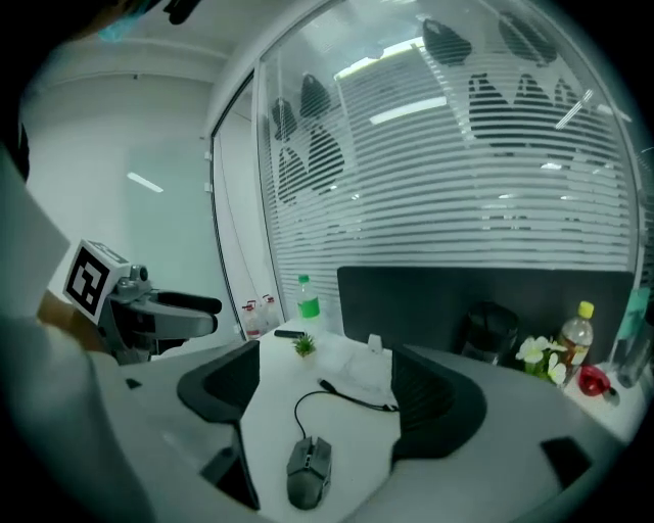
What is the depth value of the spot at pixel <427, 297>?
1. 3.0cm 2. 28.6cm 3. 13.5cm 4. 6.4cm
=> 2
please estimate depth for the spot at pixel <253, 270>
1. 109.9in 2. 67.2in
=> 2
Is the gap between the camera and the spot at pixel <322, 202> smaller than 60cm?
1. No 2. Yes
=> 2
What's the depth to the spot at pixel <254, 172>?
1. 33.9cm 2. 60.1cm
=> 2
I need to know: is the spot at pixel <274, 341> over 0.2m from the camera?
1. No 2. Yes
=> 2
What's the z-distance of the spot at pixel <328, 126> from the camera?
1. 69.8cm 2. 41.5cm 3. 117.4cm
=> 2
